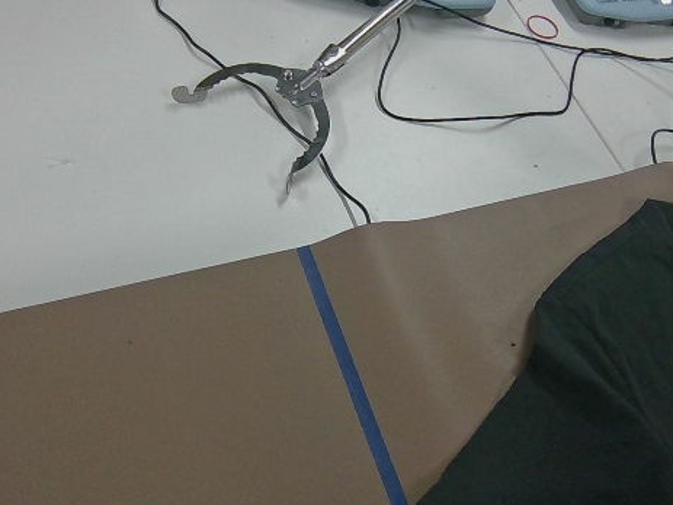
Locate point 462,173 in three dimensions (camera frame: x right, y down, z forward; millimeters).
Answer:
(131, -81, 695)

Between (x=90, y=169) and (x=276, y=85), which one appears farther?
(x=276, y=85)

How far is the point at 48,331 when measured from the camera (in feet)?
1.427

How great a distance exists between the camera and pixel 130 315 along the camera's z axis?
44.8cm

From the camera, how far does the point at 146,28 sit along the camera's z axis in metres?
0.734

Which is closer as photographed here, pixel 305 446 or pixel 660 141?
pixel 305 446

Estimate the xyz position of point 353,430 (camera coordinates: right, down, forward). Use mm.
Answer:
(11, 112, 430)

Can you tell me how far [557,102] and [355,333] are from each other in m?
0.457

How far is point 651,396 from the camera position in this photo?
1.532 feet

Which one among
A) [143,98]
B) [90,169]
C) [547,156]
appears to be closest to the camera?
[90,169]

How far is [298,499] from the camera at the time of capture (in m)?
0.404

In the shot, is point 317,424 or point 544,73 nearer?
point 317,424

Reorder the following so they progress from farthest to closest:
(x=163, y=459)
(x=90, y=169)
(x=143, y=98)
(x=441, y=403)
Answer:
1. (x=143, y=98)
2. (x=90, y=169)
3. (x=441, y=403)
4. (x=163, y=459)

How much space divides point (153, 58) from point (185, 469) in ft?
1.518

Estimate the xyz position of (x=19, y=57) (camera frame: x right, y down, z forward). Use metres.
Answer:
(-0.317, -0.195, 0.687)

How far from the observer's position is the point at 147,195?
2.044 feet

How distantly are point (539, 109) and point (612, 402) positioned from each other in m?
0.414

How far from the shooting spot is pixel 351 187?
66.3cm

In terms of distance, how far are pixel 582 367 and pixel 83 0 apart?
634 mm

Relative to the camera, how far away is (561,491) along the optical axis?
0.422 metres

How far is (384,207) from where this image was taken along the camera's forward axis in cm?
65.6

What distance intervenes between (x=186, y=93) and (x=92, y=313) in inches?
12.22

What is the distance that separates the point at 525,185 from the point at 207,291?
38.3 centimetres
